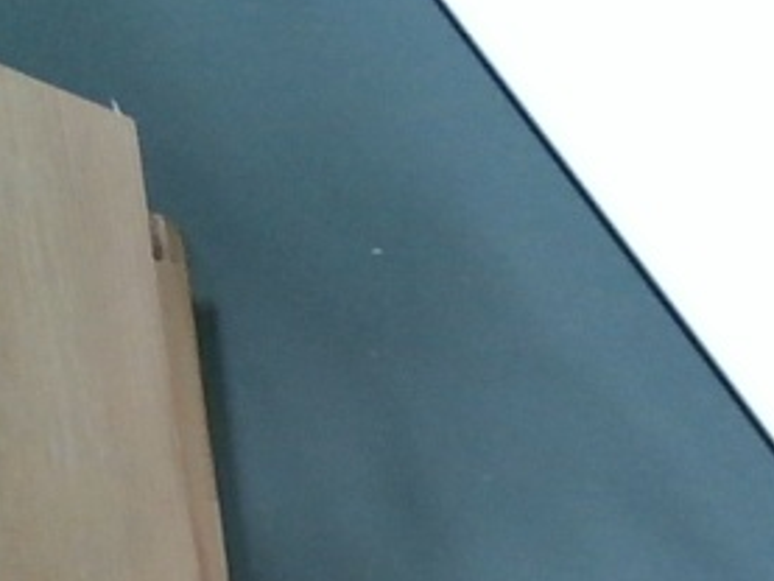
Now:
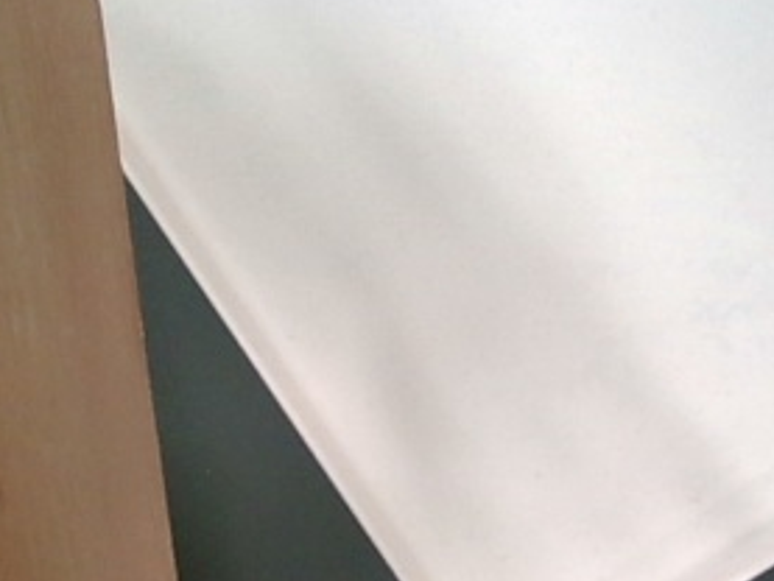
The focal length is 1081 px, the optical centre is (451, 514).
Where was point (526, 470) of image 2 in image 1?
out of view
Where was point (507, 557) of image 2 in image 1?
out of view
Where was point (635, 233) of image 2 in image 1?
out of view
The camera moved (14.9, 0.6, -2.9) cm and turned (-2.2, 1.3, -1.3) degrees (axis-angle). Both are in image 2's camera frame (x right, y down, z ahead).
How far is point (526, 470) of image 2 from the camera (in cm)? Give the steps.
In image 1: out of view, so can't triangulate
Depth ≈ 34.6 cm
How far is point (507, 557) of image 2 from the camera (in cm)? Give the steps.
In image 1: out of view, so can't triangulate
Depth ≈ 35.2 cm
